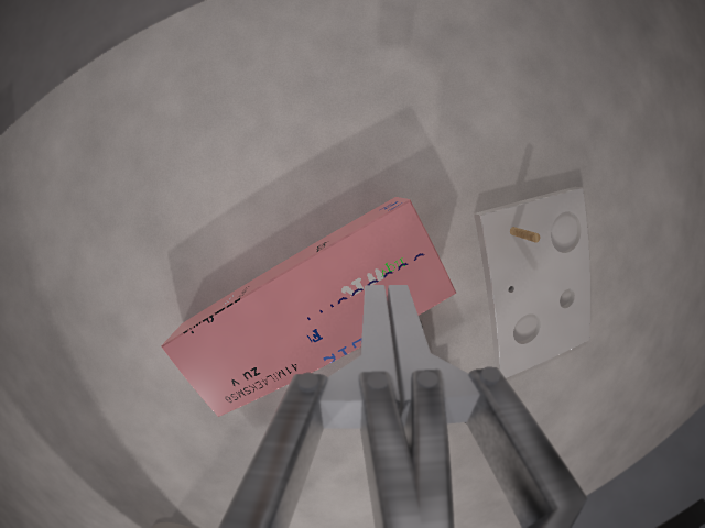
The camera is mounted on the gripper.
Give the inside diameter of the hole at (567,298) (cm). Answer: 1.3
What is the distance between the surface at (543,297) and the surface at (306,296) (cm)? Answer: 14.4
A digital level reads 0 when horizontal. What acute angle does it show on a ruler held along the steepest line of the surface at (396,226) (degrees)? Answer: 0
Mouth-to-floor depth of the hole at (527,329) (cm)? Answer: 0.4
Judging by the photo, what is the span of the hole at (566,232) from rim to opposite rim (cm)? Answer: 2.6
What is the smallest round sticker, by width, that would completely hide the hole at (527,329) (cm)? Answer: 2.1
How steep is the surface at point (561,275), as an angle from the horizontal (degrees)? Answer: 0
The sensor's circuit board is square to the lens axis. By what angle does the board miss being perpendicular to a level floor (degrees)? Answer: 76
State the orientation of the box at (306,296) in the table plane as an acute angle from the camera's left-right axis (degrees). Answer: 30
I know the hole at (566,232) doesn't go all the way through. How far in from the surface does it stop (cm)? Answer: 0.4
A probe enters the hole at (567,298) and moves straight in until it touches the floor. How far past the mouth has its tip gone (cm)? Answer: 0.4
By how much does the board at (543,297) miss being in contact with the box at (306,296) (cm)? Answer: 2.9
